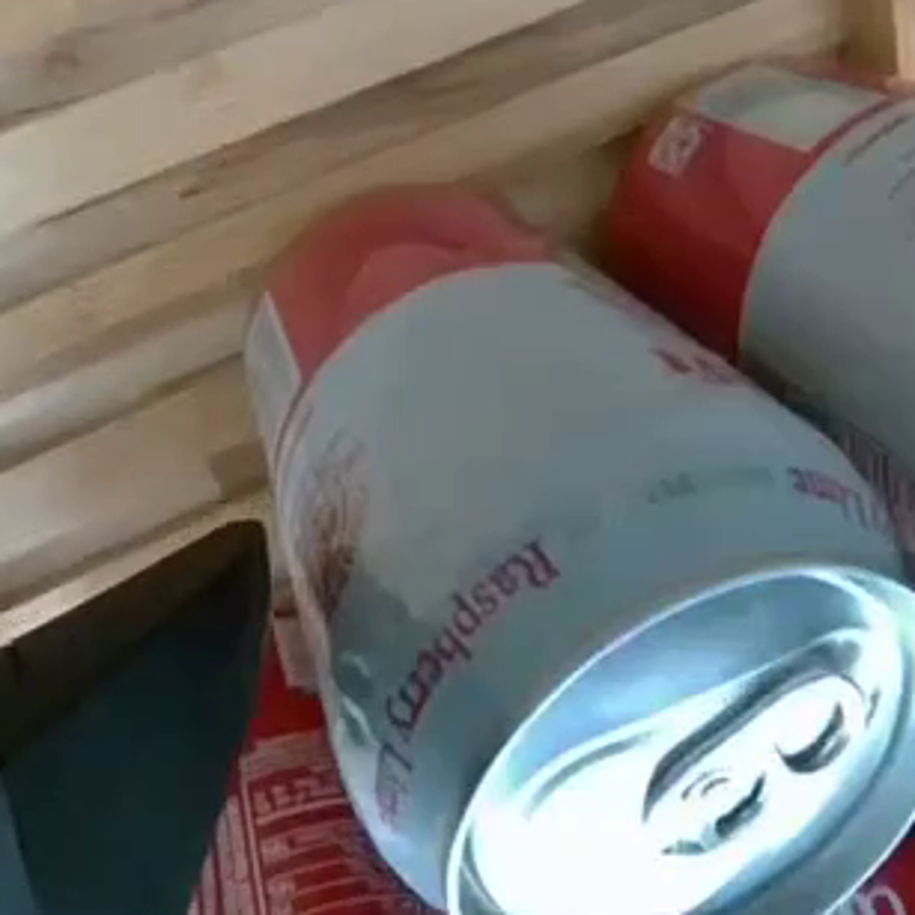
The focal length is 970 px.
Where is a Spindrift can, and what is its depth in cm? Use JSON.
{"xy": [636, 660], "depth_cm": 8.0}
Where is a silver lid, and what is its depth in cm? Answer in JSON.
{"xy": [707, 785], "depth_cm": 9.3}
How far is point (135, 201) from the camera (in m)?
0.162
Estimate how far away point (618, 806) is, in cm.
8.8
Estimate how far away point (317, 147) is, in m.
0.170
